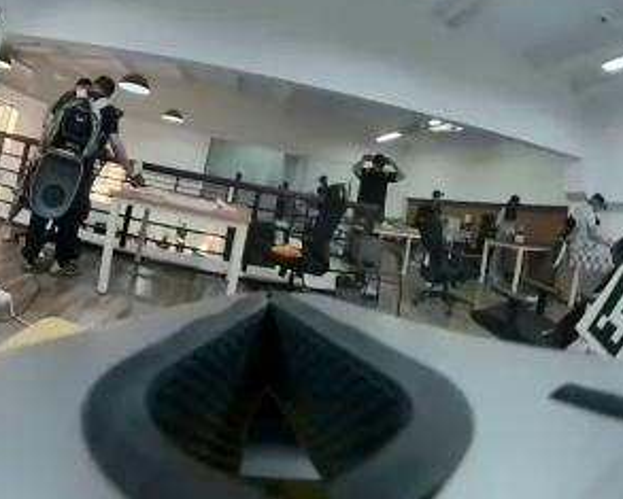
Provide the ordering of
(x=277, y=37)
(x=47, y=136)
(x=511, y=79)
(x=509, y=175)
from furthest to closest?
(x=509, y=175) > (x=511, y=79) > (x=277, y=37) > (x=47, y=136)

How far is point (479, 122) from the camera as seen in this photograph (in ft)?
11.660

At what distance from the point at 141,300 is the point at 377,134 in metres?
4.459

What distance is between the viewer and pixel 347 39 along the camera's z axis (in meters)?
2.934

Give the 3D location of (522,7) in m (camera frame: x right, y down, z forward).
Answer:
(2.594, -2.531, 2.728)

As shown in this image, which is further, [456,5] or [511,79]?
[511,79]

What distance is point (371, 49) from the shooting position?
302.3cm

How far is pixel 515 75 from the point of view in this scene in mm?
3574

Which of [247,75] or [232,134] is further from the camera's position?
[232,134]

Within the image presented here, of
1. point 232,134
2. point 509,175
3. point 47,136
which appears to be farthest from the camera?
point 509,175

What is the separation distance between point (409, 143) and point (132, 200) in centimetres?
483.9

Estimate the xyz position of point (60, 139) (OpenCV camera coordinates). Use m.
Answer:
(-1.655, -0.628, 1.647)

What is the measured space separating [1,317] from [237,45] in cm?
296.2

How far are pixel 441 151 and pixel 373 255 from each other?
134.31 inches

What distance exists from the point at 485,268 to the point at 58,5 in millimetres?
7047

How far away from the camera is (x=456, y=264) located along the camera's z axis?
3.497m

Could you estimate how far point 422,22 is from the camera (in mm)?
3099

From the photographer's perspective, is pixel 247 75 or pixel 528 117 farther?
pixel 528 117

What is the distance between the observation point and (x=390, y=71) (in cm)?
313.0

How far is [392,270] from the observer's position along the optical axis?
3.417 meters

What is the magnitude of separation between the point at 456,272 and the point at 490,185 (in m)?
3.301

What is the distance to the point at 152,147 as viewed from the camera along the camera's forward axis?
4711 millimetres

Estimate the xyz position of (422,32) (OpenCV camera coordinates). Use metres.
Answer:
(1.402, -2.418, 3.128)
